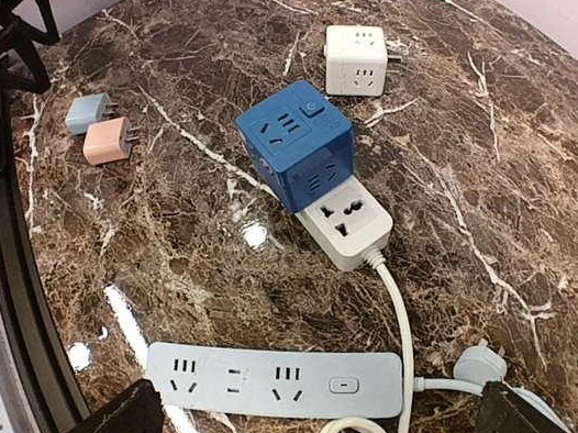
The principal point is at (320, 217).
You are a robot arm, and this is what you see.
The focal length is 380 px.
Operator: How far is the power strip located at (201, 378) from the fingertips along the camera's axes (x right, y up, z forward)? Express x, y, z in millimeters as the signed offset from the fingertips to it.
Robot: (-78, -54, 131)
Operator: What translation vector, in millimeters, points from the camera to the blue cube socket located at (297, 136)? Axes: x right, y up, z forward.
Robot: (-14, 51, 234)
